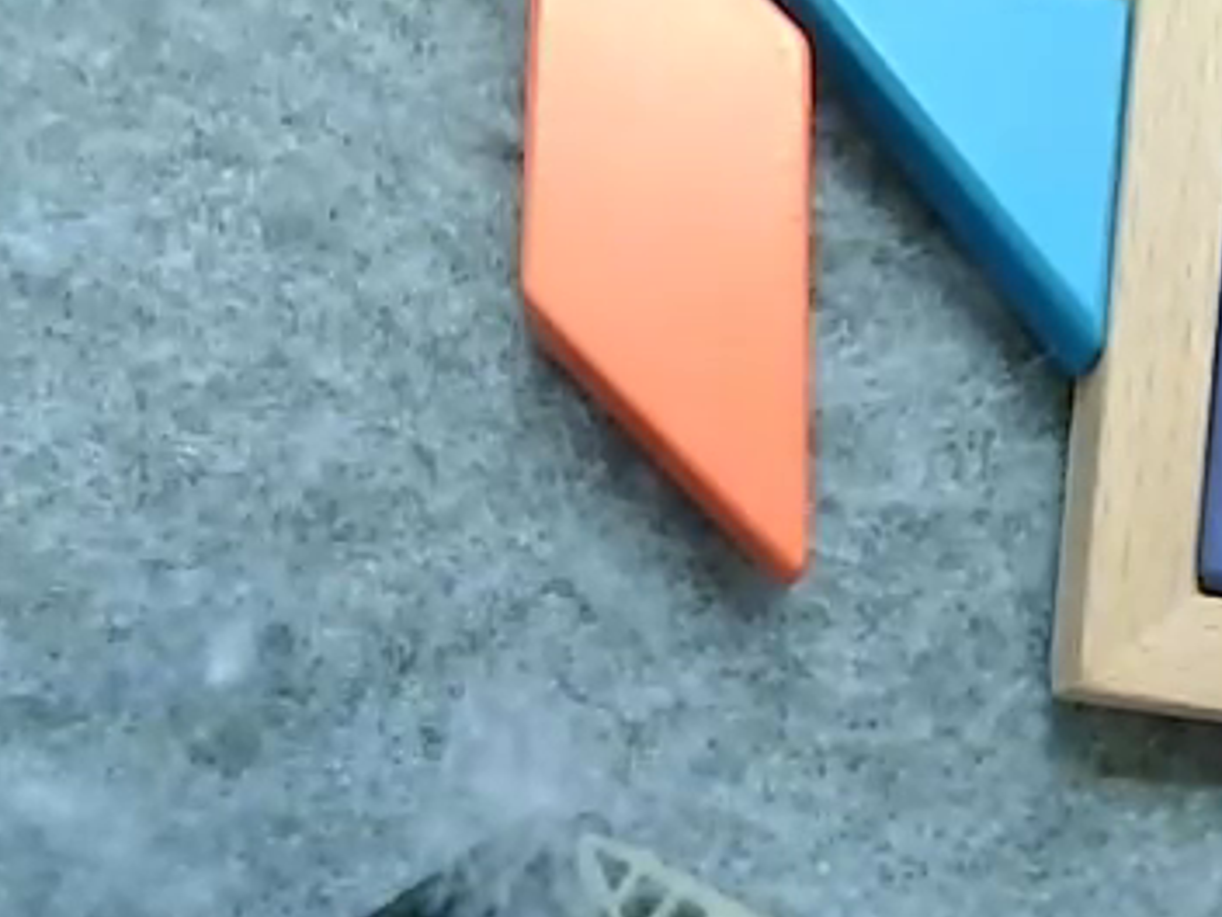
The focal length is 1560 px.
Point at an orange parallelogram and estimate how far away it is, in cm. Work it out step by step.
Position in the image: (668, 78)
Endpoints: (525, 185), (807, 185)
Span in pixels = 807 − 525 = 282 px
True span ≈ 2.4 cm
Distance = focal length × true span ÷ span in pixels = 1560 × 2.4 ÷ 282 = 13.3 cm
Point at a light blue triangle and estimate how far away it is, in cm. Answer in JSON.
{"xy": [984, 78], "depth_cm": 13.9}
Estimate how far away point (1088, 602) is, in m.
0.133
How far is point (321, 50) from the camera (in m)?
0.146
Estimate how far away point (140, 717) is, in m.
0.137
